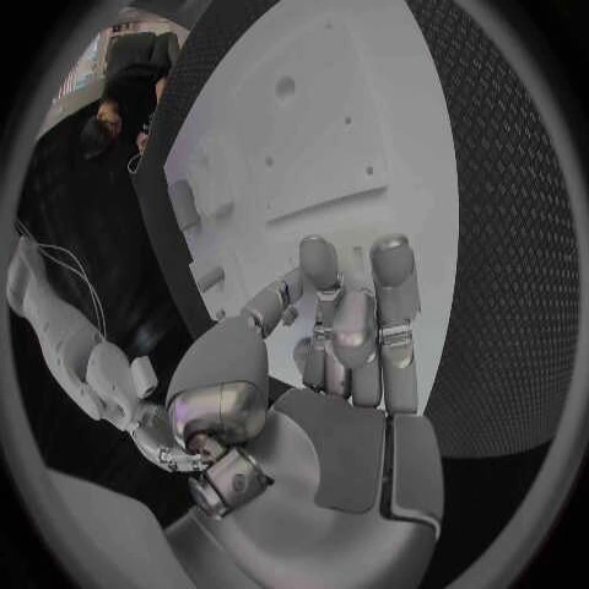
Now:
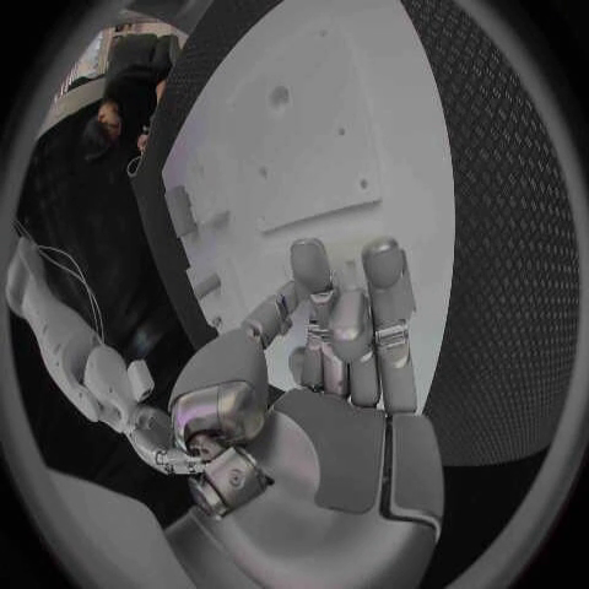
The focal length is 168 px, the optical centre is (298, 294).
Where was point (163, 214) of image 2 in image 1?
[165, 209]
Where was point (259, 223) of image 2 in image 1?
[264, 213]
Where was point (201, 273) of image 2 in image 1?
[205, 266]
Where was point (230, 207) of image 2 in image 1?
[234, 198]
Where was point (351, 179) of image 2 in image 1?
[357, 167]
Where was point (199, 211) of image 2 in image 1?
[202, 204]
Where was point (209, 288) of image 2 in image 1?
[212, 282]
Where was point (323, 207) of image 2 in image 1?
[329, 195]
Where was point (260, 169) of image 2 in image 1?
[266, 159]
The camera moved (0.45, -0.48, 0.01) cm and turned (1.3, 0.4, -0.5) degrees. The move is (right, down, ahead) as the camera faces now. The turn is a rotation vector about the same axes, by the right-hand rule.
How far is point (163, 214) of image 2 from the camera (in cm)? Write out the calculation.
Match in image 1: (165, 209)
Lens distortion: too large to triangulate
Depth by eye ≈ 28.6 cm
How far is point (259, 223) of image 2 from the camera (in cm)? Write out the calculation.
Match in image 1: (264, 213)
Lens distortion: too large to triangulate
Depth by eye ≈ 14.9 cm
